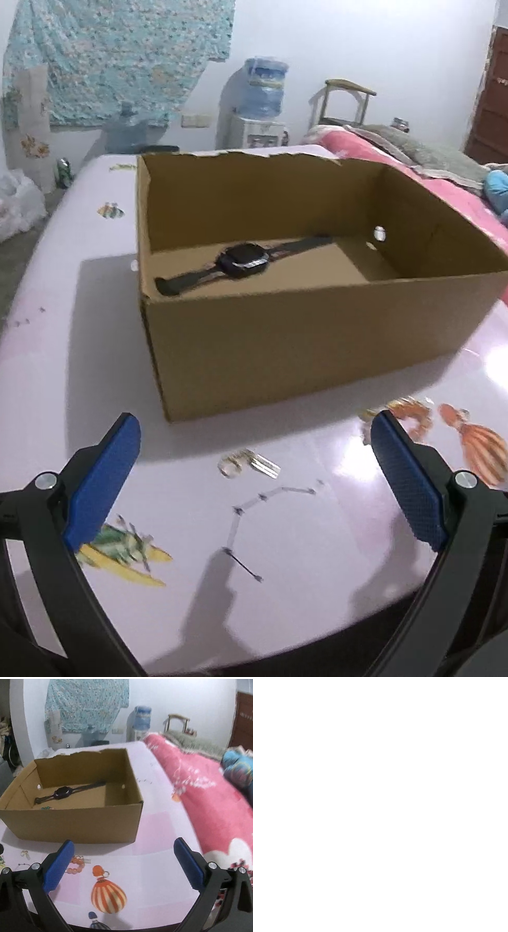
In this image, which is closer: pixel (x=85, y=782) or the pink blanket at (x=215, y=814)?
A. pixel (x=85, y=782) B. the pink blanket at (x=215, y=814)
-> B
In this image, which is closer: pixel (x=55, y=894) or pixel (x=106, y=717)?
A. pixel (x=55, y=894) B. pixel (x=106, y=717)
-> A
In this image, which is closer: pixel (x=133, y=727) or pixel (x=83, y=768)?
A. pixel (x=133, y=727) B. pixel (x=83, y=768)
-> B
In this image, which is closer: pixel (x=219, y=829) or pixel (x=210, y=744)?
A. pixel (x=219, y=829) B. pixel (x=210, y=744)
-> A
What distance separates pixel (x=85, y=782) from the pink blanket at (x=215, y=814)?
A. 38.6cm B. 20.5cm
-> A
Distance, pixel (x=133, y=727) to pixel (x=106, y=717)?
A. 24.4cm B. 46.7cm
-> B
